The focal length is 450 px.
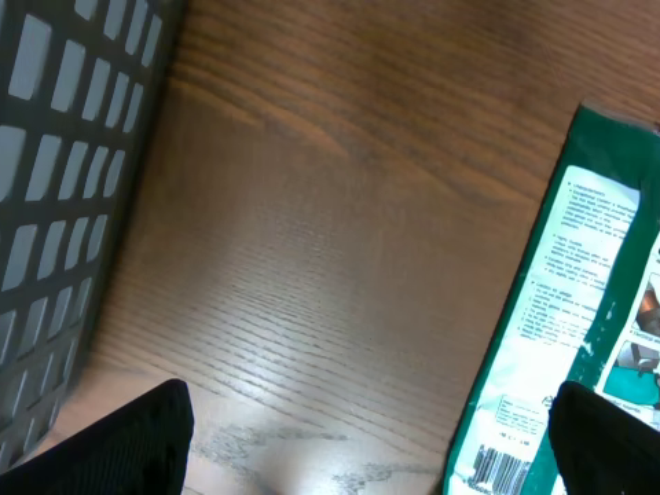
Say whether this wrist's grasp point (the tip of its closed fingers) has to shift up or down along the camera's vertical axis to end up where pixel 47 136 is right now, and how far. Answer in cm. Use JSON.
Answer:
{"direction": "up", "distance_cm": 7.6}

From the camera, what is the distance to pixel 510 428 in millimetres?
291

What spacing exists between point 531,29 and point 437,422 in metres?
0.271

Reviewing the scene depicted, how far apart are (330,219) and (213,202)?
3.03 inches

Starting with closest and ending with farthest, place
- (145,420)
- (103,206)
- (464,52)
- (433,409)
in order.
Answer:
(145,420)
(103,206)
(464,52)
(433,409)

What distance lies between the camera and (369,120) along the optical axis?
0.289 metres

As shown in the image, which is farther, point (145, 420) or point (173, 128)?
point (173, 128)

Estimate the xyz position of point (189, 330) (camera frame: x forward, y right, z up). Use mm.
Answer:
(308, -94, -56)

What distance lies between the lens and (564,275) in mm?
281

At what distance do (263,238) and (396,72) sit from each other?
13.9cm

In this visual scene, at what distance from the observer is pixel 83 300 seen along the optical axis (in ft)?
0.859

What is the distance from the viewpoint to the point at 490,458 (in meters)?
0.293

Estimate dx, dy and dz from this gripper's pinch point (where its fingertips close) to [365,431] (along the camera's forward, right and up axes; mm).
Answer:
(214, 18, -94)

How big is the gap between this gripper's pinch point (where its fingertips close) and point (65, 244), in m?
0.184

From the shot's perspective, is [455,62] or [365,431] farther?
[365,431]

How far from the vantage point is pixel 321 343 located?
30.4 cm

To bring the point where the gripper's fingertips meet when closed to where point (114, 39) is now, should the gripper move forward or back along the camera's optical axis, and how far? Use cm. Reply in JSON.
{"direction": "forward", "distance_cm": 10.9}

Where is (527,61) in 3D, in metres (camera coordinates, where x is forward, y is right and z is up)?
(0.280, 0.129, 0.122)

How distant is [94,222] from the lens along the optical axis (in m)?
0.243

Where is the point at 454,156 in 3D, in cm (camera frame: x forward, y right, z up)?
(28.8, 8.2, 6.0)

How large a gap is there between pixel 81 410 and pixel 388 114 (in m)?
0.288

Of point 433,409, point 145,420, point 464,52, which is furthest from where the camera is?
point 433,409

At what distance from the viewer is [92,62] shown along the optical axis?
0.192m

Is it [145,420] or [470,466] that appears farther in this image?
[470,466]

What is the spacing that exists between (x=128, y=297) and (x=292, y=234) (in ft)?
0.384

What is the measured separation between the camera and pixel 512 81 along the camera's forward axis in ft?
0.925

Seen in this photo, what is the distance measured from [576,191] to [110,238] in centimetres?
29.3
